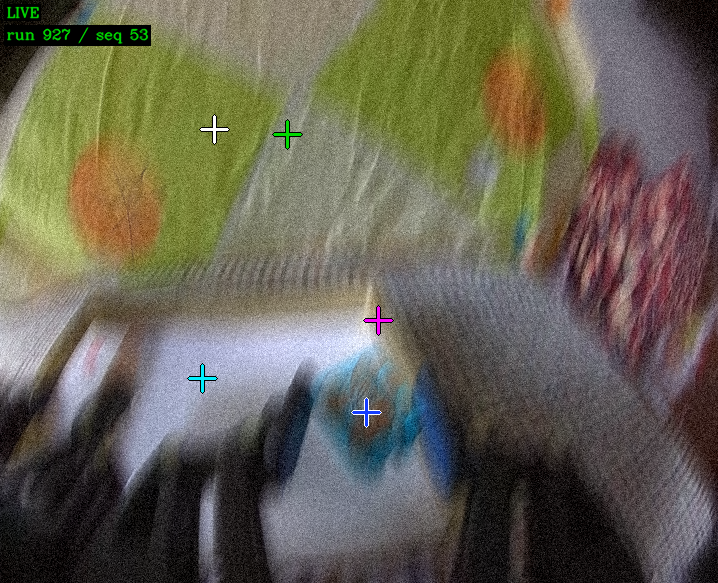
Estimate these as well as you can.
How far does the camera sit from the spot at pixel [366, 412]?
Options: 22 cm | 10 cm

10 cm

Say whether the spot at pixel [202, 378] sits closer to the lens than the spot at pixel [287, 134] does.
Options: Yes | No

Yes

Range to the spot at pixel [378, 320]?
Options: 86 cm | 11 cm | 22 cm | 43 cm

22 cm

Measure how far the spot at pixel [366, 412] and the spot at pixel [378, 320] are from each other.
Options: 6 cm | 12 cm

12 cm

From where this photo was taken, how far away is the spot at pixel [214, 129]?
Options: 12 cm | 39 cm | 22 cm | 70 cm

22 cm

